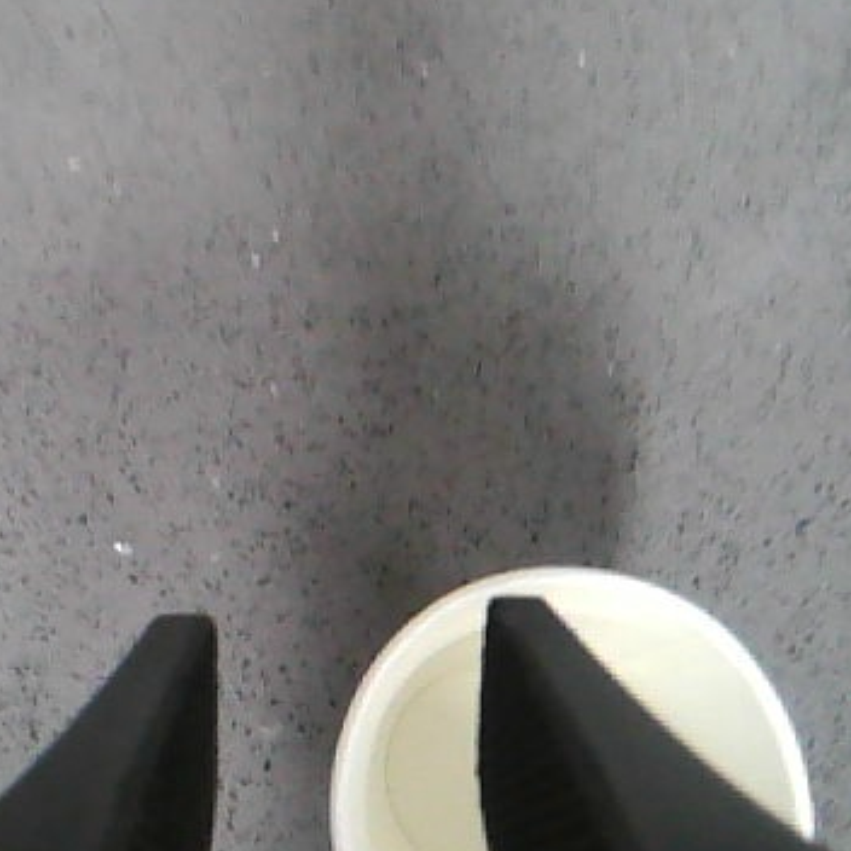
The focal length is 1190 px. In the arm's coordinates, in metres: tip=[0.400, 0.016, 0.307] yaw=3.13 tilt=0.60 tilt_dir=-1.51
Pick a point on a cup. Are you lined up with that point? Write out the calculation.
Cup: pixel (726, 707)
Spot straight below the gripper: (356, 671)
Offset right in the picture: about 0.071 m
Offset up in the picture: about -0.006 m
Picture right, in the arm's axes = (cos(yaw), sin(yaw)) = (cos(3.13), sin(3.13)) = (-1.000, 0.012)
Picture up, in the arm's axes = (-sin(yaw), cos(yaw)) = (-0.012, -1.000)
Move = offset right * picture right + offset up * picture up = 0.071 * (-1.000, 0.012) + (-0.006) * (-0.012, -1.000) = (-0.071, 0.007) m
Goal = tip + move = (0.400, 0.016) + (-0.071, 0.007) = (0.329, 0.023) m
Distance to move = sqrt((-0.071)^2 + 0.007^2) = 0.071 m
Lined up (within 0.02 m)? 0.071 >= 0.02, so no
